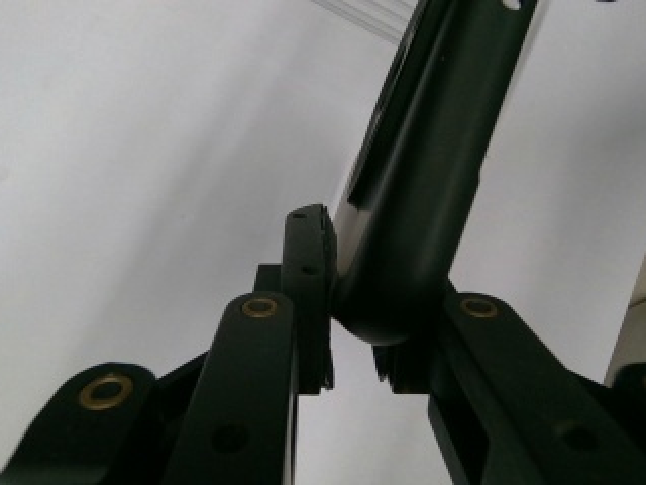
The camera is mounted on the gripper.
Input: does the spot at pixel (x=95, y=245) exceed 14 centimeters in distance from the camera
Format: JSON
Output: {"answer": true}
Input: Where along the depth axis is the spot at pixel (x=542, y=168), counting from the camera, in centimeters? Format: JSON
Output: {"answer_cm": 27.9}
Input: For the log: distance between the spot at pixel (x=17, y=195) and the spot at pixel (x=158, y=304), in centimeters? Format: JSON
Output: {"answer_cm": 9.4}
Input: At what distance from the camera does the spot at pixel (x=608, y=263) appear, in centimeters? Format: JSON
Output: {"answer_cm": 27.6}
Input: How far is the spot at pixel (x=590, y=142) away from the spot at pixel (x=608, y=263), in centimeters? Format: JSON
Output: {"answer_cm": 8.0}
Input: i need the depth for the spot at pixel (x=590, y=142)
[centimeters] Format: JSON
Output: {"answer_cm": 28.8}
